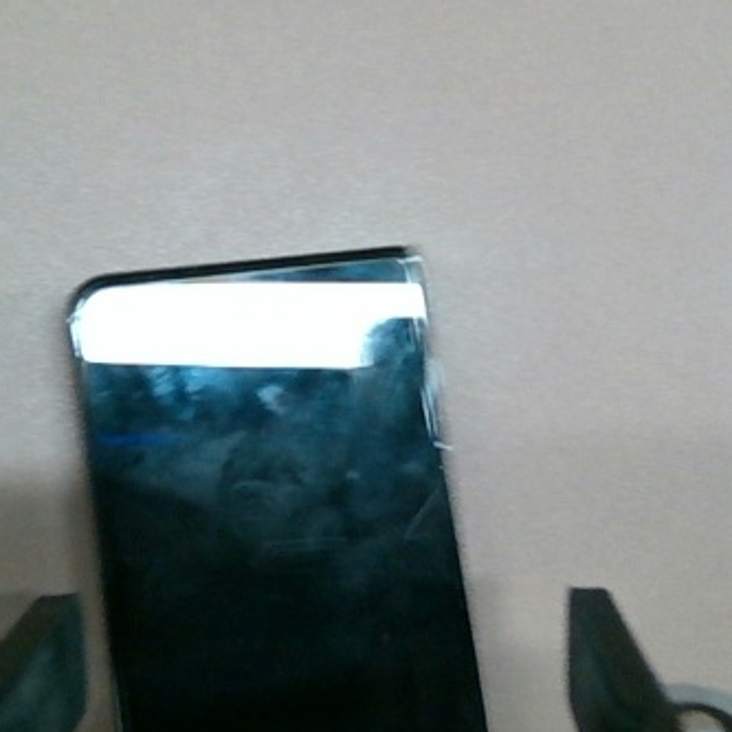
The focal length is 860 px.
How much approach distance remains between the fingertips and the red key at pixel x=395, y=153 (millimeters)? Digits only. no red key visible
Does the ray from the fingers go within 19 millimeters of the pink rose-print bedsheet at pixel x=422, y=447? pink rose-print bedsheet not found
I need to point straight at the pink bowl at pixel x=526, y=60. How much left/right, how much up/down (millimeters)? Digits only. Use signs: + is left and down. not in view
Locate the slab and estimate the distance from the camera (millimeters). x=326, y=629, 172 millimeters
